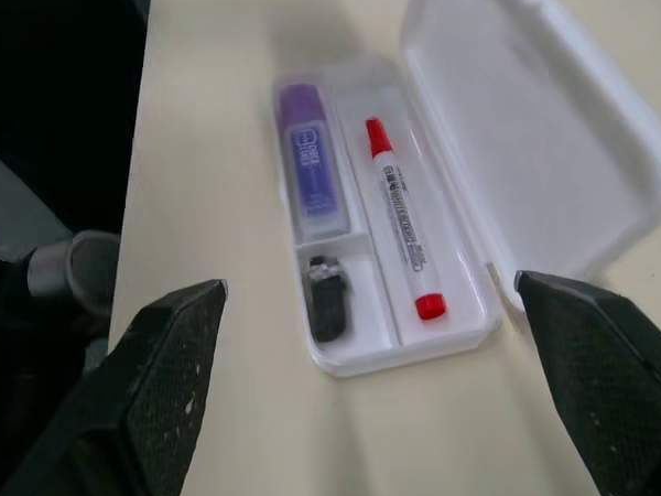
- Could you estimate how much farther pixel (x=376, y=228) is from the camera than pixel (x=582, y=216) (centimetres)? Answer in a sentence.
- Subtracting the depth of pixel (x=582, y=216) from that of pixel (x=376, y=228) gives 8.5 cm.
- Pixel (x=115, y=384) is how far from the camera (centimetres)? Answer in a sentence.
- Relative to the camera, pixel (x=115, y=384) sits at a depth of 6.1 cm.
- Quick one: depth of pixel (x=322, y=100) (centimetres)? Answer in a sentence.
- Measured from the camera, pixel (x=322, y=100) is 29.8 cm away.
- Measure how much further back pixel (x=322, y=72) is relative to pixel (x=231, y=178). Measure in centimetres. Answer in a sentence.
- The camera's distance to pixel (x=322, y=72) is greater than its distance to pixel (x=231, y=178) by 4.4 cm.
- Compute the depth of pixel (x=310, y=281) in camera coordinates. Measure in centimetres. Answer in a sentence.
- Along the camera's viewing axis, pixel (x=310, y=281) is 22.9 cm out.
